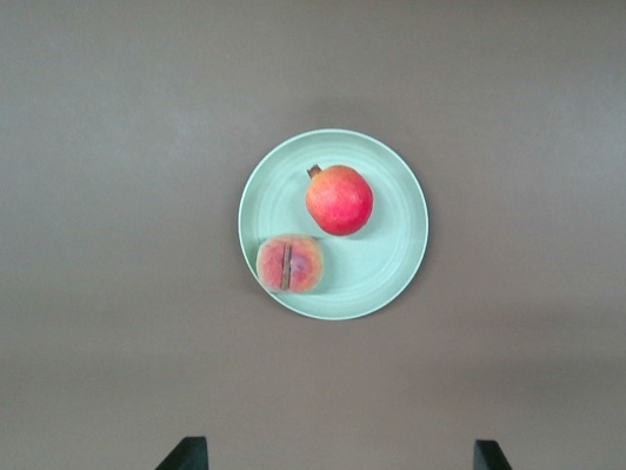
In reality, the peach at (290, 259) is 73mm wide.
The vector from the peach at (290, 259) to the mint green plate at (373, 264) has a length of 111mm.
